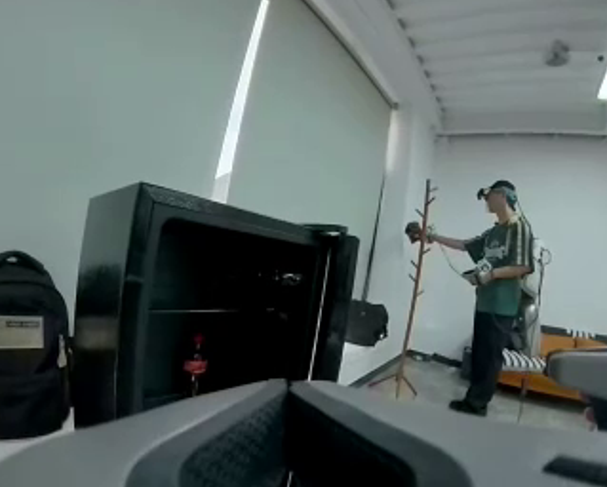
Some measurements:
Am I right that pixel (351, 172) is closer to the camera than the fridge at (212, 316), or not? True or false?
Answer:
False
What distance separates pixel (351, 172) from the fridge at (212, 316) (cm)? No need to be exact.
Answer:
About 173 cm
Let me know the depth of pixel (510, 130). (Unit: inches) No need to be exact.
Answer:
About 111 in
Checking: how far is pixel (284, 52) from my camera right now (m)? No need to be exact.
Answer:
About 1.43 m
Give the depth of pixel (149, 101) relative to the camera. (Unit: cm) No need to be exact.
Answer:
About 91 cm
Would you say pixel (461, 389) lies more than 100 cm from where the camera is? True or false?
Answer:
True
